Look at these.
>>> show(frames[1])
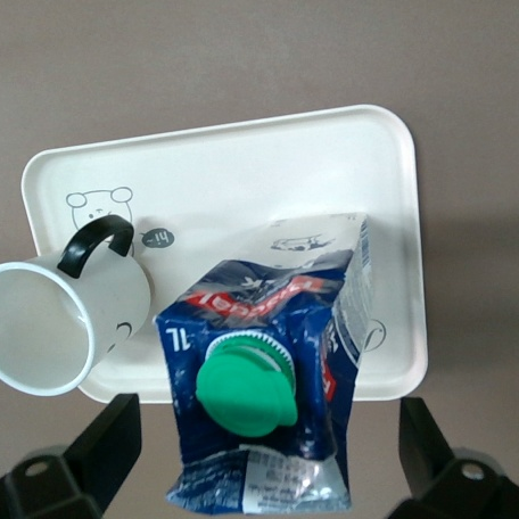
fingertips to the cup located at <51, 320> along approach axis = 18.2 cm
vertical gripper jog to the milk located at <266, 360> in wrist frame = up by 2.8 cm
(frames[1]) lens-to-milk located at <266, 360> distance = 13.7 cm
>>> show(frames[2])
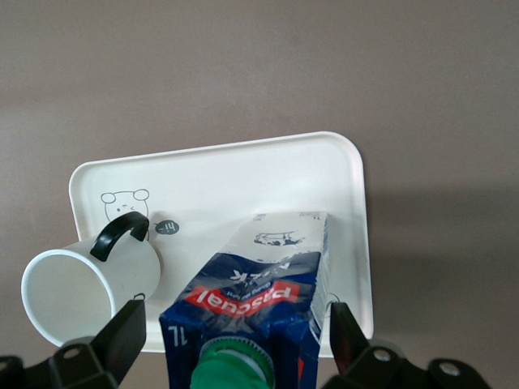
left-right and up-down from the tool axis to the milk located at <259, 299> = right by 1.0 cm, up by 1.5 cm
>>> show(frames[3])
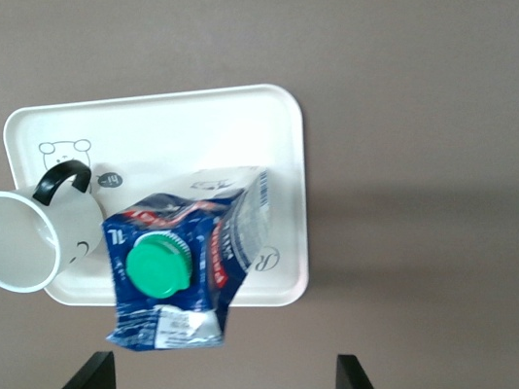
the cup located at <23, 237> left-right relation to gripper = left
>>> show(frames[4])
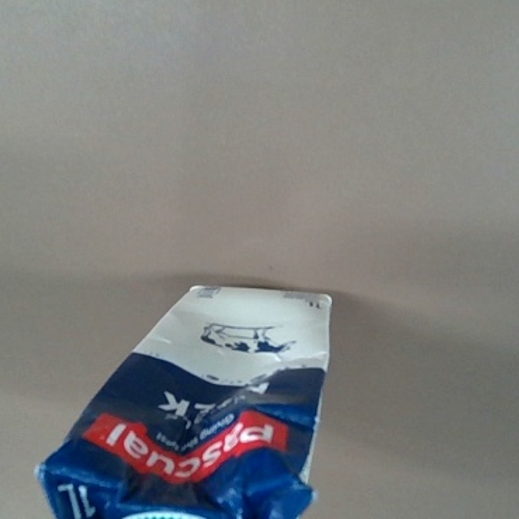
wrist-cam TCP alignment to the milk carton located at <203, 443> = right by 0.3 cm, up by 3.4 cm
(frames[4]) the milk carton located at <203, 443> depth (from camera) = 12.9 cm
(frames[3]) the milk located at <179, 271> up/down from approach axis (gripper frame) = up by 3.6 cm
